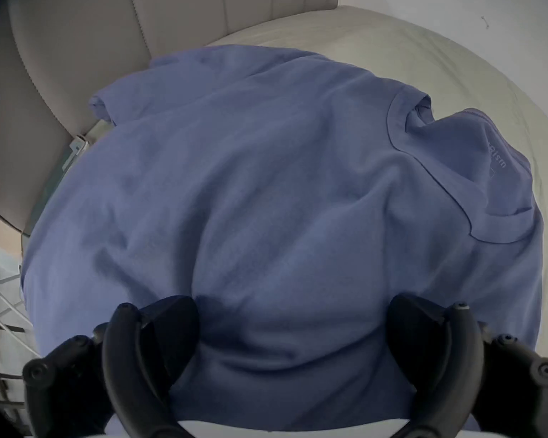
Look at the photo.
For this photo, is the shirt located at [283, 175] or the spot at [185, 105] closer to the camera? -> shirt located at [283, 175]
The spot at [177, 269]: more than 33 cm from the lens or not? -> No
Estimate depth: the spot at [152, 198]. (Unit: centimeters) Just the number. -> 15.2
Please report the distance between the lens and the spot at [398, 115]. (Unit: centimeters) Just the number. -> 15.7
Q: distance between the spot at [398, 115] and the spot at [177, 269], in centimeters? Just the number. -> 23.6
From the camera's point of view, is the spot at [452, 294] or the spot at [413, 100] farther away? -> spot at [413, 100]
